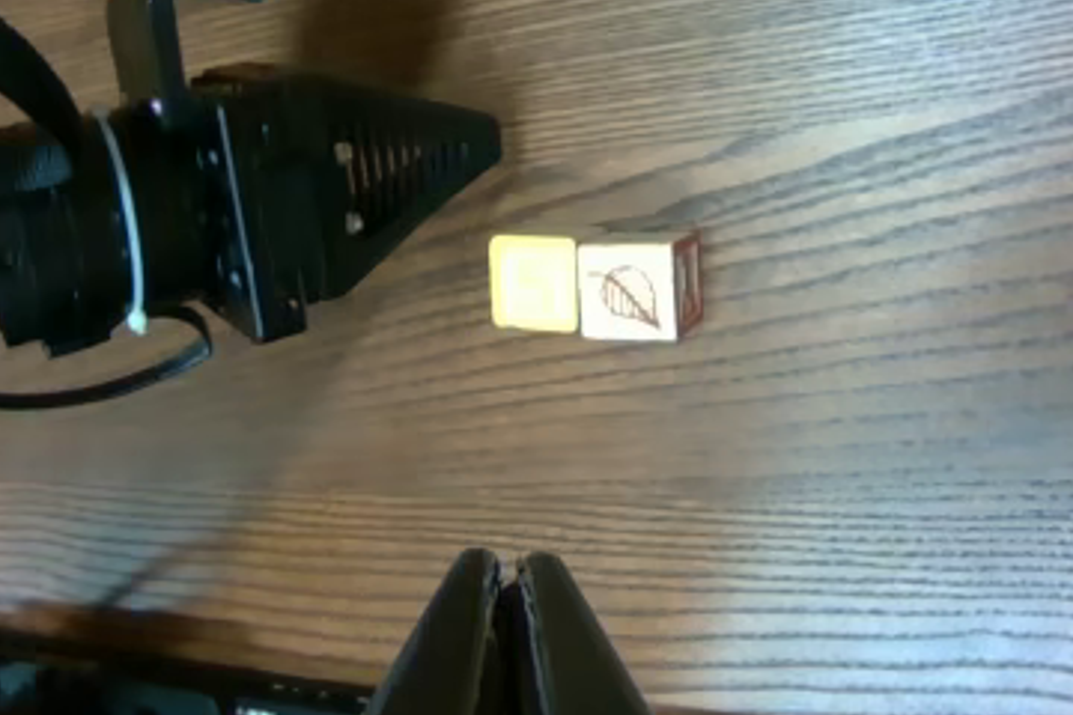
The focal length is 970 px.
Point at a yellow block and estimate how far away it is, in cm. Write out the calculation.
Position in the image: (535, 257)
Edge pixels: (533, 236), (533, 329)
Apparent size = 329 - 236 = 93 px
True size ≈ 3.0 cm
Distance = focal length × true size / apparent size = 970 × 3.0 / 93 = 31.3 cm
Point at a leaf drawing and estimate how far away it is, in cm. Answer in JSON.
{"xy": [627, 296], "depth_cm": 29.4}
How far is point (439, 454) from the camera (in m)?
0.371
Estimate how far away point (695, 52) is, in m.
0.304
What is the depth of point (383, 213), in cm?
29.2
